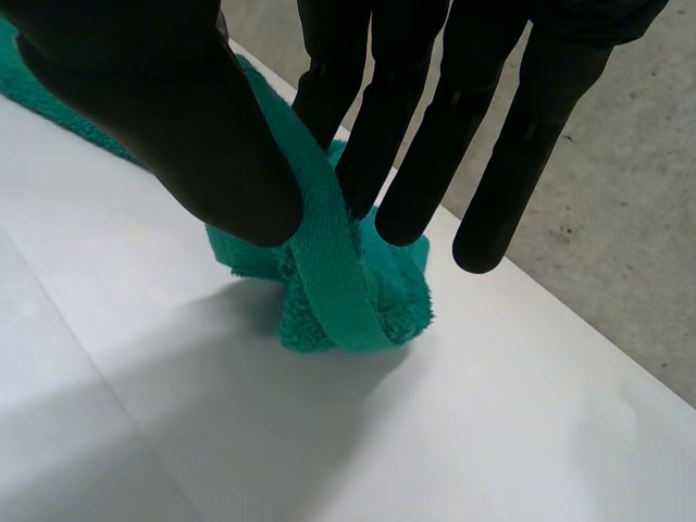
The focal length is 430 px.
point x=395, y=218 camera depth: 14 cm
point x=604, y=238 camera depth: 53 cm
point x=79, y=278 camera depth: 18 cm
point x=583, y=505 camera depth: 23 cm
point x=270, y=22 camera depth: 76 cm
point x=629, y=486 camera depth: 28 cm
